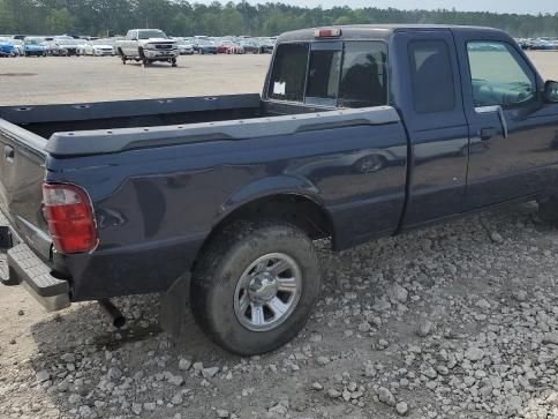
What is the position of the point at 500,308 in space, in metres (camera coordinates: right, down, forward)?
(1.62, 0.72, 4.09)

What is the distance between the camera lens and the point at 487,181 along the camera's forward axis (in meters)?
4.43

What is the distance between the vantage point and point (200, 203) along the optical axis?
312 cm

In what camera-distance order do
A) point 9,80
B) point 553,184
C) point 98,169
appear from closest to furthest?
point 98,169 → point 553,184 → point 9,80

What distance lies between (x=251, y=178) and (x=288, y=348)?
3.85 ft

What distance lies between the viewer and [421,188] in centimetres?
402

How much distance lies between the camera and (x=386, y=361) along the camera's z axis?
3.51m

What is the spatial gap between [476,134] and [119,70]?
88.0ft

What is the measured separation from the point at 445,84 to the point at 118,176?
252 cm

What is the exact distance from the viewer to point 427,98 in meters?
4.03

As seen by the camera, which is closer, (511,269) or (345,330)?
(345,330)

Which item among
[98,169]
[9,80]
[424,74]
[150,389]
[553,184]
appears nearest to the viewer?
[98,169]

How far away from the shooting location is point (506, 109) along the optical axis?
4.49m

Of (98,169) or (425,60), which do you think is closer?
(98,169)

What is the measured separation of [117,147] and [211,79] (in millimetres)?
21642

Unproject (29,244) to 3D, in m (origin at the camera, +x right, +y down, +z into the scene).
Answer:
(-1.45, 0.20, 3.43)

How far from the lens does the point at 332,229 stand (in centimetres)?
376

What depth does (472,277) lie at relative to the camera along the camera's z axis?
4579 mm

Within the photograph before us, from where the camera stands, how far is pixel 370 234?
13.0 ft

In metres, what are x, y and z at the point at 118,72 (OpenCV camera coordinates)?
(-7.74, -6.63, 27.69)

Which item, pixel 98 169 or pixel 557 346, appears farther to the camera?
pixel 557 346

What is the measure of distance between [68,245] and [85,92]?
1653 centimetres

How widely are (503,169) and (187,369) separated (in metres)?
2.87
